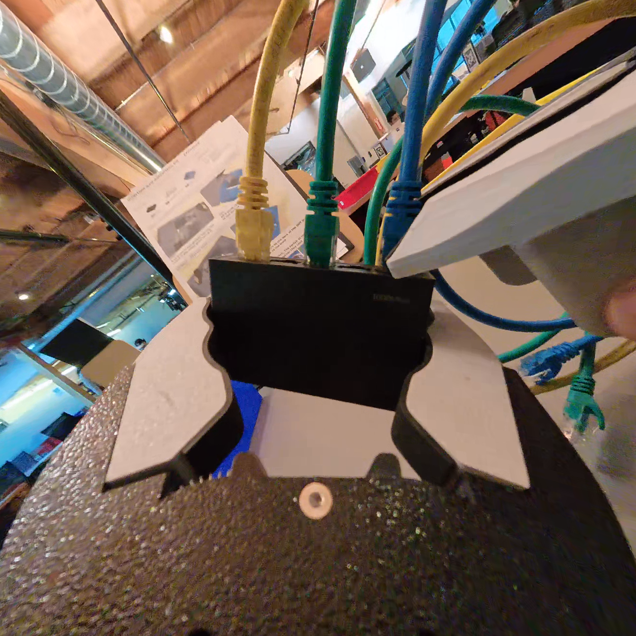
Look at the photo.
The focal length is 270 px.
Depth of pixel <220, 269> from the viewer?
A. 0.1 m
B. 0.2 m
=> A
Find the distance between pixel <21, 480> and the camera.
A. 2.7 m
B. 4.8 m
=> A
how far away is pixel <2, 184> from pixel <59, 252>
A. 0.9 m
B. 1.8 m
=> B
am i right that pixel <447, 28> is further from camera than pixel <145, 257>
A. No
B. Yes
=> B
